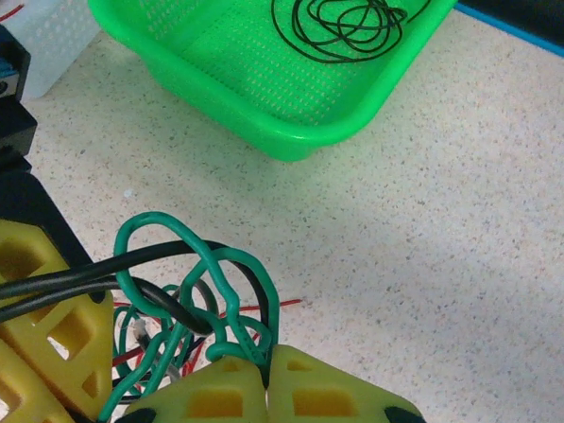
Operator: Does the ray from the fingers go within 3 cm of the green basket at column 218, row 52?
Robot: no
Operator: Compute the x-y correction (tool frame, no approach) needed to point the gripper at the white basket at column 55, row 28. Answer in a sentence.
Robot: Relative to where the gripper currently aims, the white basket at column 55, row 28 lies 18.4 cm left and 8.9 cm up.
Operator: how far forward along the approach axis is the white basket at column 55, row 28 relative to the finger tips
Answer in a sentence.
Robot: The white basket at column 55, row 28 lies ahead of the gripper tips, along the gripper axis, by 29.6 cm.
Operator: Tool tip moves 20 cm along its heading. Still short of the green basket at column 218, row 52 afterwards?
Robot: yes
